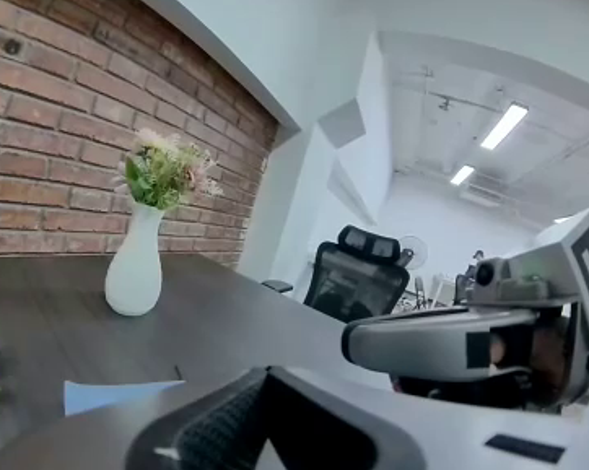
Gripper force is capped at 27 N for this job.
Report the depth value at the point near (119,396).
19.2 cm

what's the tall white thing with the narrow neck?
a vase

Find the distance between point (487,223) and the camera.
424.8 cm

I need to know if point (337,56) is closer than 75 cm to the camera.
No

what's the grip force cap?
27 N

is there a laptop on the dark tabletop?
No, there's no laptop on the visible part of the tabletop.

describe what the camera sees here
A wide-angle indoor view of a dark tabletop by a brick wall, with flowers in a vase, an office chair behind it and gripper hardware in the foreground.

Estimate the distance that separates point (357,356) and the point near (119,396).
26.1 cm

